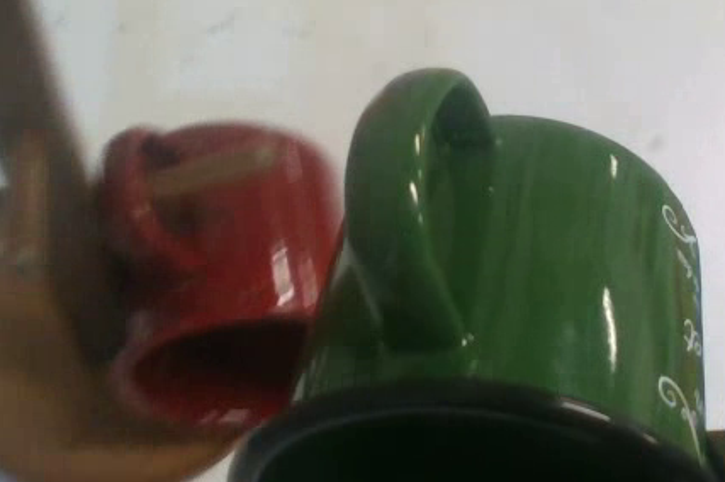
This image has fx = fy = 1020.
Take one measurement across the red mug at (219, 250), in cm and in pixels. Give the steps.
Actual span ≈ 12.4 cm
Edges: (219, 124), (219, 428)
Apparent span = 428 − 124 = 304 px
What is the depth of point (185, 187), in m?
0.338
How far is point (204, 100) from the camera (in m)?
0.523
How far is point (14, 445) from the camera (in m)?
0.423
